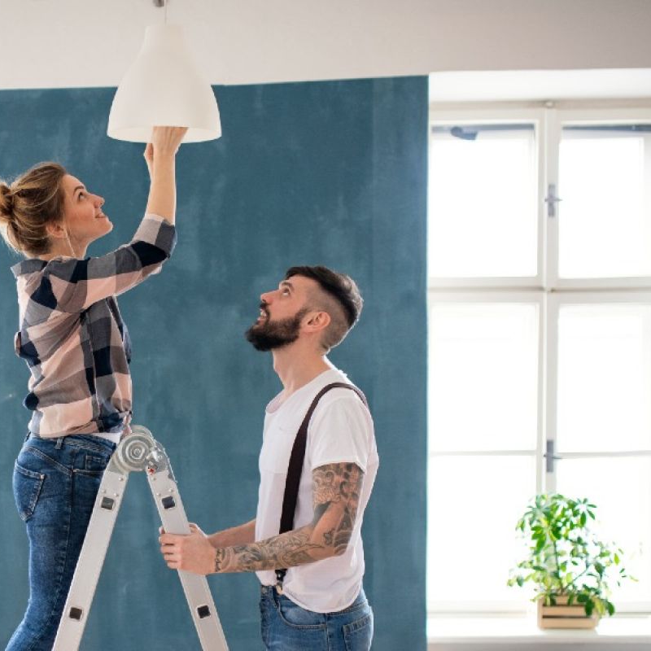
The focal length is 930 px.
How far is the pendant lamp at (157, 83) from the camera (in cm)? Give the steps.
Edge pixels: (150, 26), (150, 141)
Real span ≈ 20.7 cm
Span in pixels = 141 - 26 = 115 px
Depth = focal length * real span / span in pixels = 930 * 20.7 / 115 = 167.4 cm
